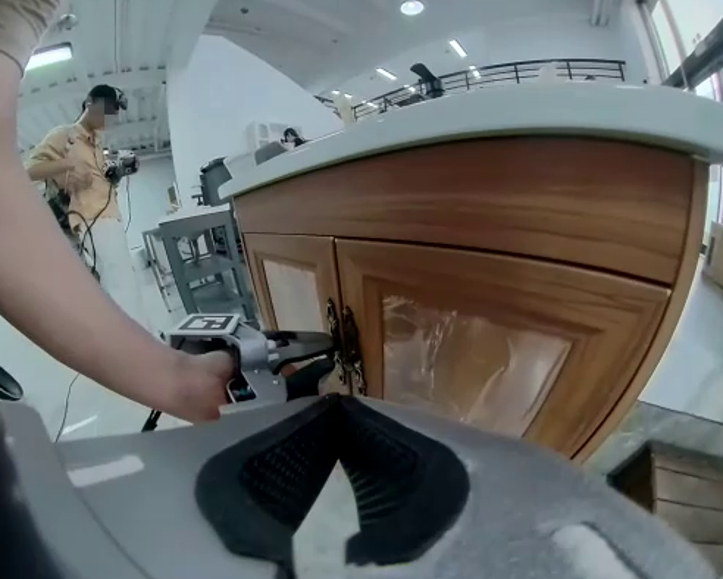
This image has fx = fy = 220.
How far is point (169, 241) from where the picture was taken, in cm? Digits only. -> 86
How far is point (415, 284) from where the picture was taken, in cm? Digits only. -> 19
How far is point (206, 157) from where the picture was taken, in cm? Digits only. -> 226
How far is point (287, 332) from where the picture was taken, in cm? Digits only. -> 25
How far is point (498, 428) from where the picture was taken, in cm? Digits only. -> 19
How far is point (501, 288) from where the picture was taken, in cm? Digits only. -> 14
